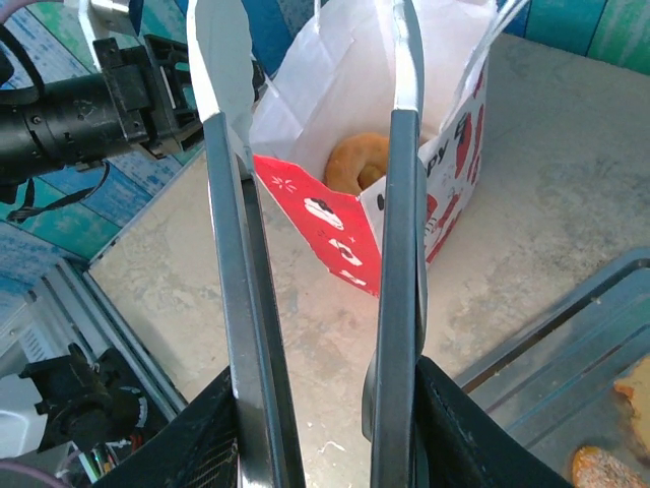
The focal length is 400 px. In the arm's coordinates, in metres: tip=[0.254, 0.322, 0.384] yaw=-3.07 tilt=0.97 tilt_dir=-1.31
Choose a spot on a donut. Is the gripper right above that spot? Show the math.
Donut: at (358, 163)
Going straight down, the gripper lands at: (426, 427)
Offset right in the image ~ -0.039 m
Offset up in the image ~ 0.257 m
Image right, in the arm's axes = (cos(yaw), sin(yaw)) = (cos(-3.07), sin(-3.07)) = (-0.997, -0.072)
Image up, in the arm's axes = (-sin(yaw), cos(yaw)) = (0.072, -0.997)
Move = offset right * image right + offset up * image up = -0.039 * (-0.997, -0.072) + 0.257 * (0.072, -0.997) = (0.057, -0.253) m
Goal = tip + move = (0.254, 0.322) + (0.057, -0.253) = (0.311, 0.069) m
Length of the move = sqrt(0.057**2 + (-0.253)**2) = 0.259 m
Lined up (within 0.02 m)? 0.259 >= 0.02, so no
